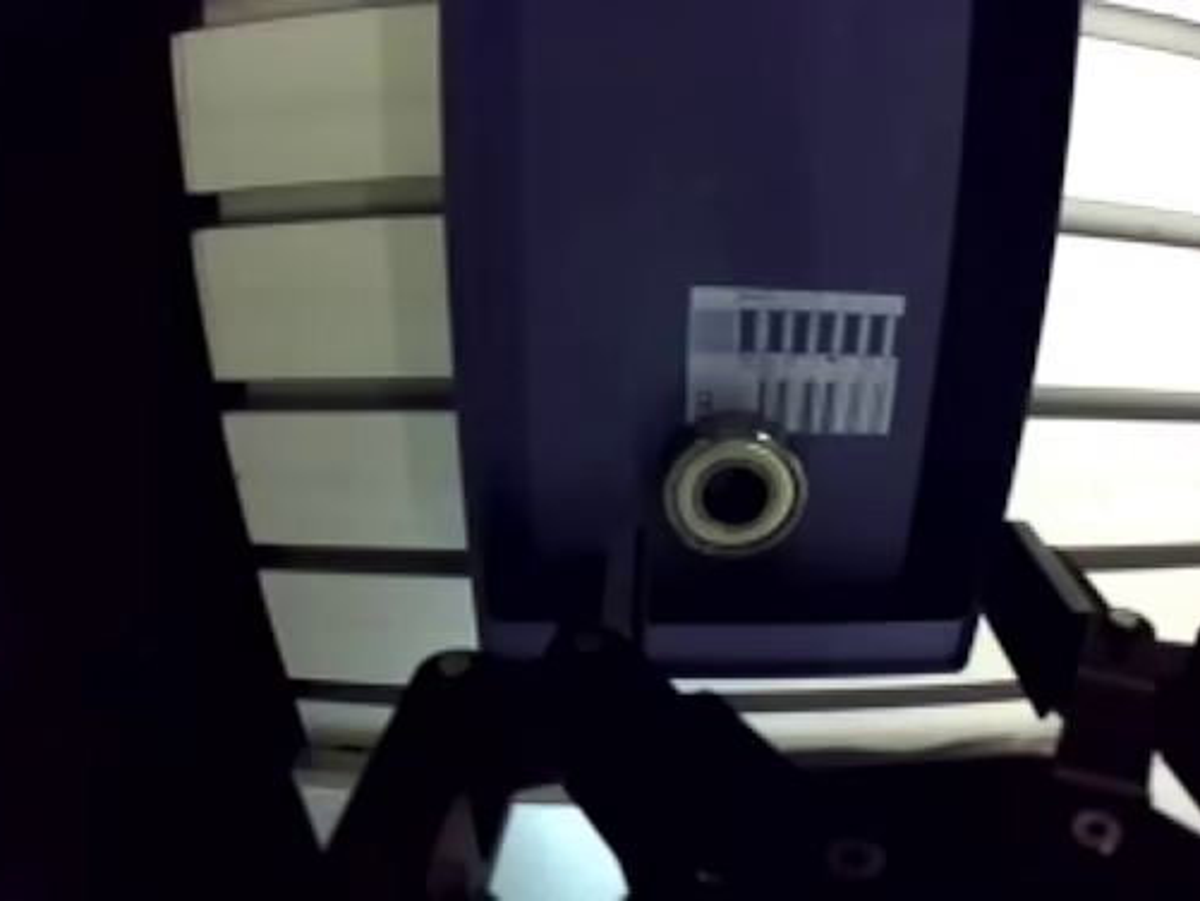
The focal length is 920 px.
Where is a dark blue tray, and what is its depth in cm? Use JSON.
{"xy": [609, 238], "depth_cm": 20.0}
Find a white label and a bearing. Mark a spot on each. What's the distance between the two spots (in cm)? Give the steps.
White label: at (794, 360), depth ≈ 21.3 cm
Bearing: at (734, 487), depth ≈ 22.3 cm
Gap in the image plane ≈ 3.3 cm
Depth gap = 22.3 - 21.3 = 1.0 cm
Straight-line distance = √(gap in the image plane² + depth gap²) = √(3.3² + 1.0²) = 3.4 cm
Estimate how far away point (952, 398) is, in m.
0.213
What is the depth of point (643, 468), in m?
0.226
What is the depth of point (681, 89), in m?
0.185
